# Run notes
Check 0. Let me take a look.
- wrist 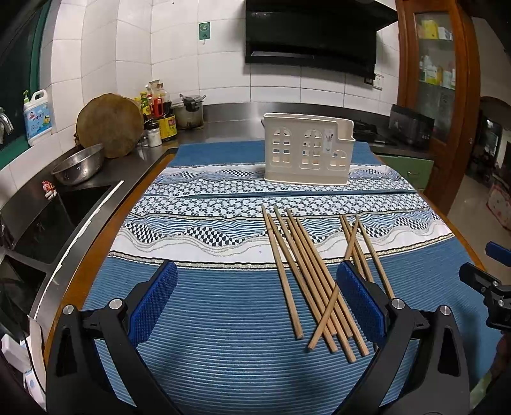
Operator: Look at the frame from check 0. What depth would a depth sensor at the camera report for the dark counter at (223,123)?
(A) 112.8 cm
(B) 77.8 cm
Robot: A
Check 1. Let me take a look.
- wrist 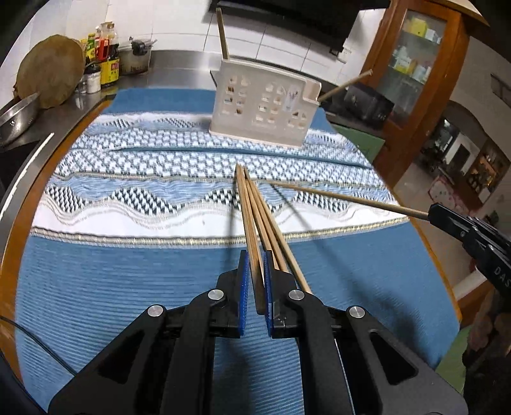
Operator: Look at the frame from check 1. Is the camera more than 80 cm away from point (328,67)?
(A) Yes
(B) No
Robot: A
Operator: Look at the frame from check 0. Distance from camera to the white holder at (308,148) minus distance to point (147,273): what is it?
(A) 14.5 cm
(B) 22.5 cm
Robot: A
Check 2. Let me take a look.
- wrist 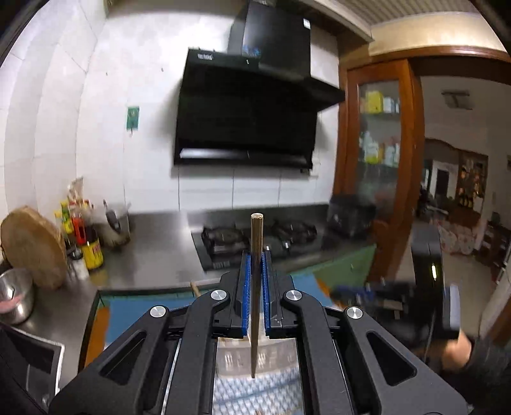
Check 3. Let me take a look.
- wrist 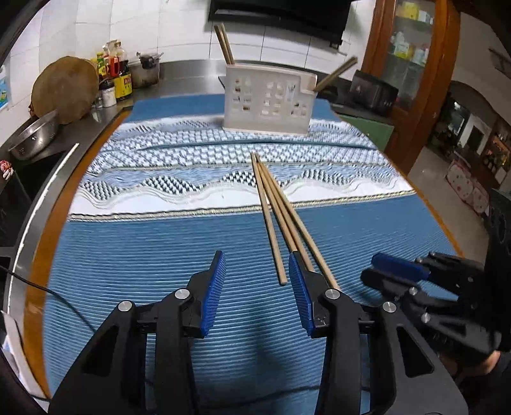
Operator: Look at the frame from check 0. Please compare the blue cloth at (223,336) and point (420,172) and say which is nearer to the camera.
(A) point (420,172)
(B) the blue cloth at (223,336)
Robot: B
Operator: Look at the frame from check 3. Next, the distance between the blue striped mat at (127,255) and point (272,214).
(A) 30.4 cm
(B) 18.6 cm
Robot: B
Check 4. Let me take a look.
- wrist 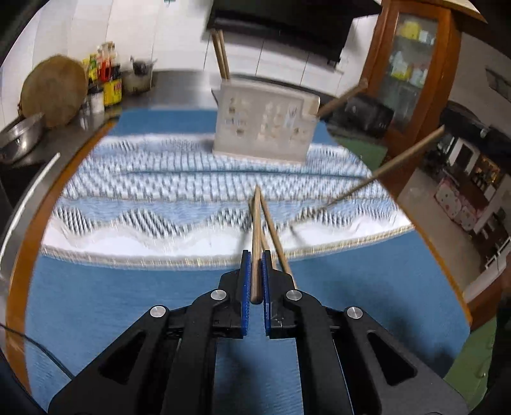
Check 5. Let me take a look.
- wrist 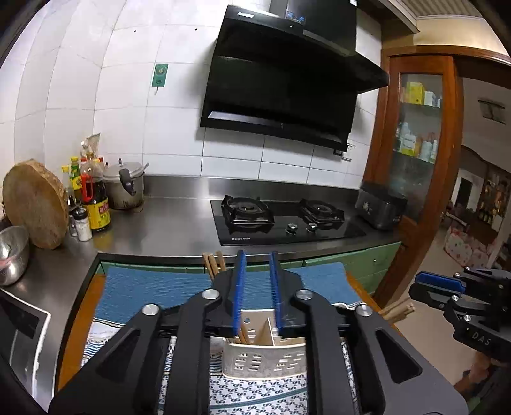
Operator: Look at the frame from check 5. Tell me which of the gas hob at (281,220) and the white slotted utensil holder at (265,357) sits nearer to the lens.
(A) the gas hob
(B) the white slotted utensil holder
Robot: B
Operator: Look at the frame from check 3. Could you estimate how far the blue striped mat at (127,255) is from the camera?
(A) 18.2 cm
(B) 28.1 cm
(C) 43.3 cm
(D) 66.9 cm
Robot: A
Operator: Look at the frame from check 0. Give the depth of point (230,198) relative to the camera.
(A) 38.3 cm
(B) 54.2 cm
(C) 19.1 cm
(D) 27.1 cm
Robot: A
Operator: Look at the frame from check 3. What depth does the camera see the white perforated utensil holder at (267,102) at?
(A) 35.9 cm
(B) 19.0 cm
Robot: A
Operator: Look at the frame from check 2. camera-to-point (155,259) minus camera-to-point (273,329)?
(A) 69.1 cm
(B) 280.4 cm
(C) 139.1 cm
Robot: A
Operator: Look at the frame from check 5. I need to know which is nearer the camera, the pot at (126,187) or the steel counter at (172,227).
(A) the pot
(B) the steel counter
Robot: A
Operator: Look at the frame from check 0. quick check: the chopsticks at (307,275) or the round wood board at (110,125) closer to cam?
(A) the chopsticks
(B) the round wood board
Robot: A
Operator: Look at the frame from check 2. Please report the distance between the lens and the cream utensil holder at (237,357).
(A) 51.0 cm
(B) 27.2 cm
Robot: B
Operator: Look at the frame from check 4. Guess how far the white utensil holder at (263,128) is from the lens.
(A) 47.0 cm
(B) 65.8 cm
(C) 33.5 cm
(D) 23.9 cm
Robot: C
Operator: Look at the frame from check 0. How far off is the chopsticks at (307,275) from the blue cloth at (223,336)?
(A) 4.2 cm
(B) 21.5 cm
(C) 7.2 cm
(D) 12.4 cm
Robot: D
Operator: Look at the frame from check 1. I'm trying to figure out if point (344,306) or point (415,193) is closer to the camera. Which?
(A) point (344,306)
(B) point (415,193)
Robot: A
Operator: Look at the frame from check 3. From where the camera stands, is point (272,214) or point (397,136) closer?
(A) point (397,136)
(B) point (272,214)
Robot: B
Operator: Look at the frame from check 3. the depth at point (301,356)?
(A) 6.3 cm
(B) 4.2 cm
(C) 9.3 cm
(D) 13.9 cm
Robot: D
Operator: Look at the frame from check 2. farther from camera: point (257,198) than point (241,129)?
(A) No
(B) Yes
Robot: B
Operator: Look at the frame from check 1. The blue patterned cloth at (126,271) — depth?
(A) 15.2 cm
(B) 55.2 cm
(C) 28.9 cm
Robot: A
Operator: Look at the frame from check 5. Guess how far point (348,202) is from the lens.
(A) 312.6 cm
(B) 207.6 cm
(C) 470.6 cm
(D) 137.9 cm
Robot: D
